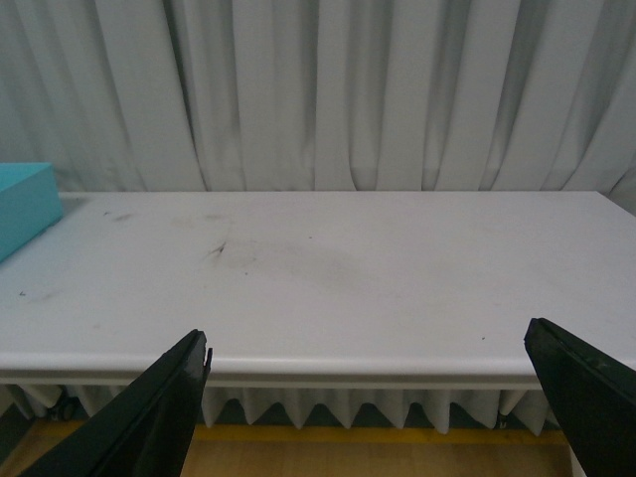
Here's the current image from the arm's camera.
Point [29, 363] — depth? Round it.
43cm
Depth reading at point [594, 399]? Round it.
8cm
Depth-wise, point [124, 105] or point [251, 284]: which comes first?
point [251, 284]
